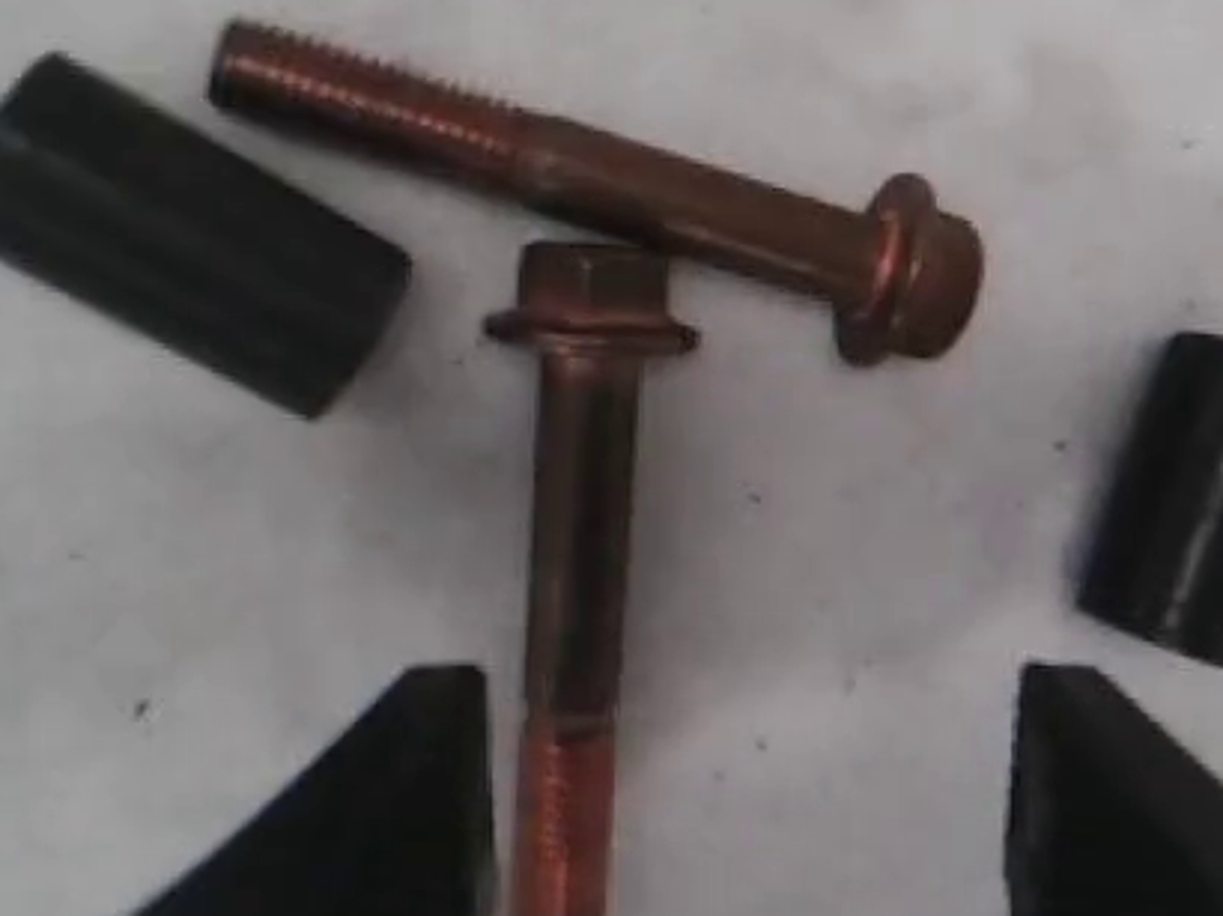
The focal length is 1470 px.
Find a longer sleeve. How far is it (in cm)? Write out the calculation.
Location: (171, 234)
Edge pixels: (133, 327), (226, 150)
Apparent size = sqrt((226 - 133)**2 + (327 - 150)**2) = 200 px
Physical size ~ 1.7 cm
Depth = focal length * physical size / apparent size = 1470 * 1.7 / 200 = 12.5 cm
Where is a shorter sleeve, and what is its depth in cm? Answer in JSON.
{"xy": [1206, 493], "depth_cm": 15.8}
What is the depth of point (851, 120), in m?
0.158
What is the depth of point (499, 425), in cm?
14.8
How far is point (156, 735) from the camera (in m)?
0.139
